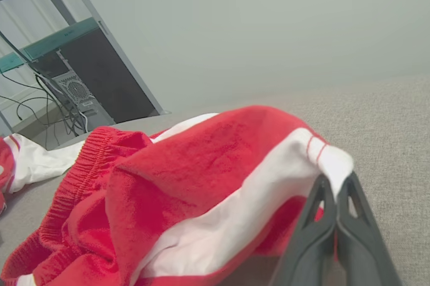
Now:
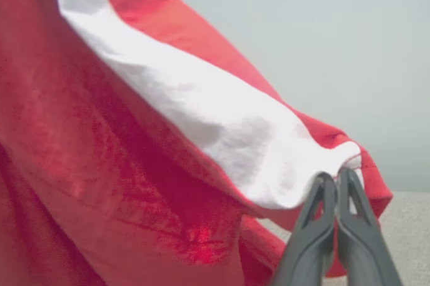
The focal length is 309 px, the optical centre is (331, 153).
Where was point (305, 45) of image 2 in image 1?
out of view
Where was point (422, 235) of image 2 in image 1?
[323, 112]
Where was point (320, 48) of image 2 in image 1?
out of view
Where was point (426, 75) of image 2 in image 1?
out of view
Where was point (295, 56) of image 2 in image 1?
out of view
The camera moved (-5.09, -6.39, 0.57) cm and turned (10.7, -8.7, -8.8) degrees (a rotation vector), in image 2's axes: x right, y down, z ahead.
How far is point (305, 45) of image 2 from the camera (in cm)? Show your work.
Match in image 1: out of view, so can't triangulate
Depth ≈ 66.3 cm
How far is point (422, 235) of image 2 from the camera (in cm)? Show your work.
Match in image 1: (323, 112)
Lens distortion: small
Corrected for the turn = (323, 112) rotated by (-10.7, 8.7, 8.8) degrees = (372, 173)
Parallax in y = 173 - 235 = -62 px
Pixels from centre = 173 - 153 = 20 px
Depth = (focal length × move down - pixels from centre × move ahead) / parallax = (309 × (-6.39) - 20 × 0.57) / (-62) = (-1974.51 - 11.4) / (-62) = -1985.91 / (-62) = 32.0 cm
